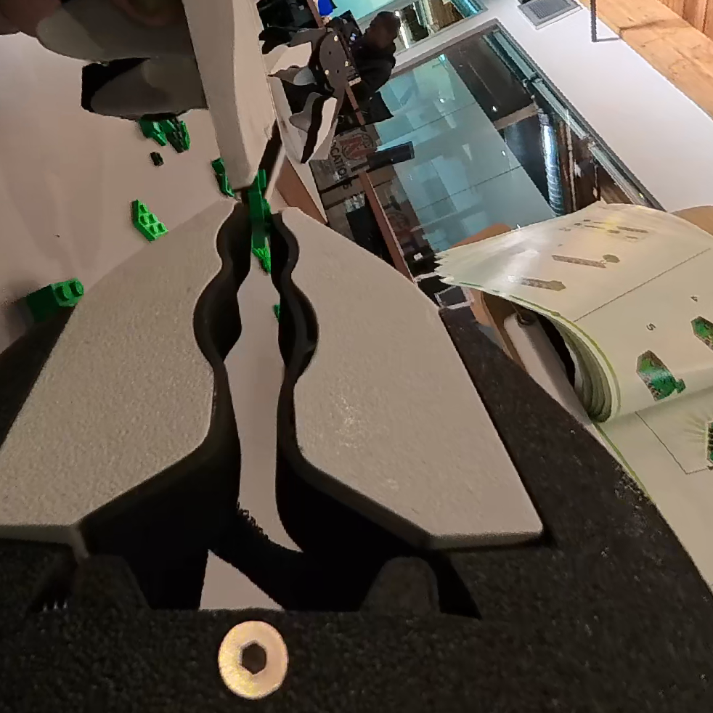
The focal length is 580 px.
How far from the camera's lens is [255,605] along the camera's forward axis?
258 millimetres

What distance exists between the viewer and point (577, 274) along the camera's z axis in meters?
0.42

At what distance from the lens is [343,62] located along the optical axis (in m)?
0.69

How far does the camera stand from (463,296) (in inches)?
82.60
